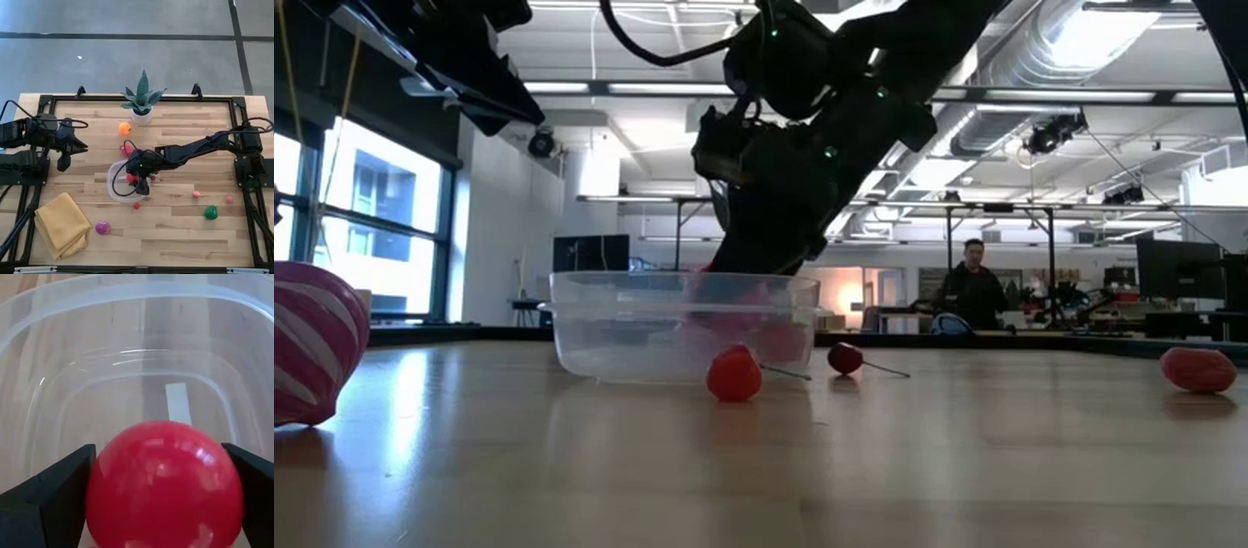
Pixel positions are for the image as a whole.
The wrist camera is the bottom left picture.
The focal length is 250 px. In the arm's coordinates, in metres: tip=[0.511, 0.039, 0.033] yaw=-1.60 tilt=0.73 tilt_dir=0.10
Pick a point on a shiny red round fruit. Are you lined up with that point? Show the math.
Shiny red round fruit: at (164, 482)
Going straight down, the gripper lands at: (159, 454)
Error right in the image ≈ 0.001 m
Error up in the image ≈ -0.015 m
Image right, in the arm's axes = (cos(yaw), sin(yaw)) = (cos(-1.60), sin(-1.60)) = (-0.029, -1.000)
Image up, in the arm's axes = (-sin(yaw), cos(yaw)) = (1.000, -0.029)
Move = error right × image right + error up × image up = 0.001 × (-0.029, -1.000) + (-0.015) × (1.000, -0.029) = (-0.015, -0.001) m
New position = tip + move = (0.511, 0.039) + (-0.015, -0.001) = (0.496, 0.038) m
Distance to move = √((-0.015)² + (-0.001)²) = 0.015 m
Lined up (within 0.02 m)? 0.015 < 0.02, so yes
